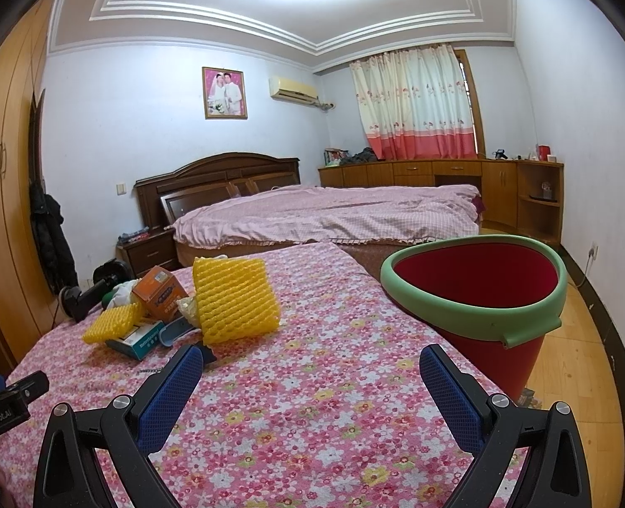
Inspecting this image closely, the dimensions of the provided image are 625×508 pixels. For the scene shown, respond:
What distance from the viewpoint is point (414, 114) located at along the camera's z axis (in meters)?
2.895

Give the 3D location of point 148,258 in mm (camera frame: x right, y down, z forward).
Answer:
(-1207, 16, 1629)

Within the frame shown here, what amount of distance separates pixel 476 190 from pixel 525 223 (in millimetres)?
742

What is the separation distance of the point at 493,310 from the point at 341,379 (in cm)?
13.8

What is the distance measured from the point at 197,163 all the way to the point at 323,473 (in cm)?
255.7

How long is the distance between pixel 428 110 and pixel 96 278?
3.629 m

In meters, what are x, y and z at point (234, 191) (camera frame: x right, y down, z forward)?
(-0.785, -0.635, 2.479)

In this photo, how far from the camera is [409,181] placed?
9.686 feet

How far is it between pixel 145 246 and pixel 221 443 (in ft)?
6.233

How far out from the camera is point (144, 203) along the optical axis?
1835 mm

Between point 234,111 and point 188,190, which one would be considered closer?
point 188,190

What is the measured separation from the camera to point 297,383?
0.164m

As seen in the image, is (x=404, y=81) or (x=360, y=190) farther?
(x=404, y=81)

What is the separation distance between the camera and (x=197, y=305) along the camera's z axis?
0.207m

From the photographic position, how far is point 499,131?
2283 mm

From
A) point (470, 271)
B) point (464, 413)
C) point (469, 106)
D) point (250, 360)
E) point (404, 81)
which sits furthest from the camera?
point (404, 81)

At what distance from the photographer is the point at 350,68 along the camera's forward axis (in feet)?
10.146

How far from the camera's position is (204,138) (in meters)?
2.245

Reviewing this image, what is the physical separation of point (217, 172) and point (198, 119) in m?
0.607

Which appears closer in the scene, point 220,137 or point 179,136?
point 179,136

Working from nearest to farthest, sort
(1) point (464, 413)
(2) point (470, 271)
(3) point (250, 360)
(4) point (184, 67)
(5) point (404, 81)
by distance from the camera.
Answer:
(1) point (464, 413) → (3) point (250, 360) → (2) point (470, 271) → (4) point (184, 67) → (5) point (404, 81)

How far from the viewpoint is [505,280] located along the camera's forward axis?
32.0cm

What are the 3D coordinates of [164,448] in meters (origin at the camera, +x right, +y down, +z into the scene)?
(-0.094, 0.119, 0.107)
